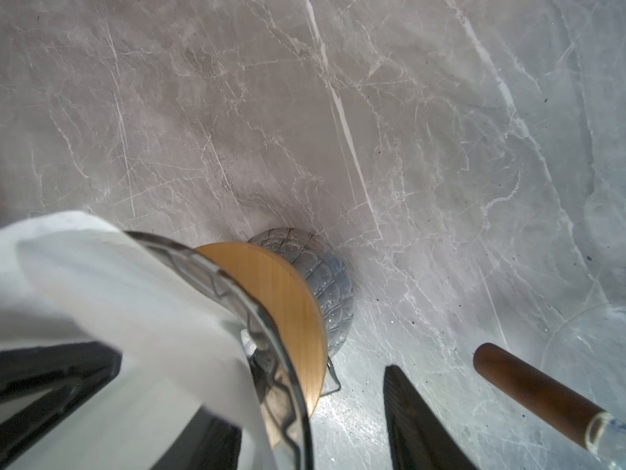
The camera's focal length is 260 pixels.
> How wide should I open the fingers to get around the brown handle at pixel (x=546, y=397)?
Around 0.8 in
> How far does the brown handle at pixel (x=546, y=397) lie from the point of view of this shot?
Around 5.5 in
